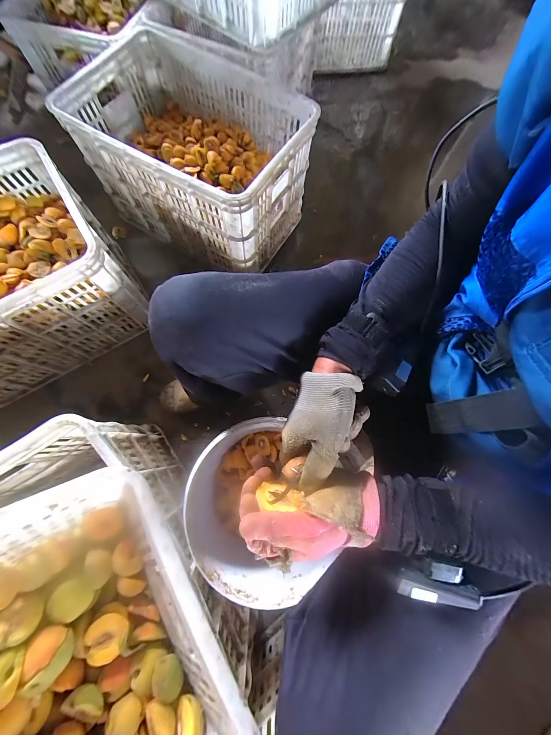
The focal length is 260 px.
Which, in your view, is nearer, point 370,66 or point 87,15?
point 87,15

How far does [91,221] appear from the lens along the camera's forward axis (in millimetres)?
613

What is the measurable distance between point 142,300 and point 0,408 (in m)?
0.459

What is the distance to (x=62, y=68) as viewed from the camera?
676mm

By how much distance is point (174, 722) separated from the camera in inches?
12.87

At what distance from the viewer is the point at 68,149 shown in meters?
0.937

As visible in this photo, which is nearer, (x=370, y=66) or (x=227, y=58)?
(x=227, y=58)

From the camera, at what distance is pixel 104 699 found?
1.096 ft

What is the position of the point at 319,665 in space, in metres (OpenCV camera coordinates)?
(0.044, 0.298, 0.260)

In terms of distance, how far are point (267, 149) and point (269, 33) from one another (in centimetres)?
21.5

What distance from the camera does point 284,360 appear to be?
29.7cm

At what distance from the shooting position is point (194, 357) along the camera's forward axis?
27.3 cm

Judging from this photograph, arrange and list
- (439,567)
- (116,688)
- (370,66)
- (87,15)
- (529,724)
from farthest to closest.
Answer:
1. (370,66)
2. (87,15)
3. (529,724)
4. (116,688)
5. (439,567)

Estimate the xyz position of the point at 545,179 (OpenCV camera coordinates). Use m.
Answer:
(0.189, -0.132, 0.182)

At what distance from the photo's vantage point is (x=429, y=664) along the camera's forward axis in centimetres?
24.5

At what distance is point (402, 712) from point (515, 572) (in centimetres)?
15.8

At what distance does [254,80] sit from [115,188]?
0.435 m

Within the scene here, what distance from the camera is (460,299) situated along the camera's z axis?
0.922ft

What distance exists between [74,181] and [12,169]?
2.239 feet

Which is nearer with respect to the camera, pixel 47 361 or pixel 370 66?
pixel 47 361

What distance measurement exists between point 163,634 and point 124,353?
1.984 ft

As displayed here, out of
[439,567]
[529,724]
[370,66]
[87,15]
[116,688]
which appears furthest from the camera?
[370,66]

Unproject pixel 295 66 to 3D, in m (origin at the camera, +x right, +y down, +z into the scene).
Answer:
(0.060, -0.897, 0.773)
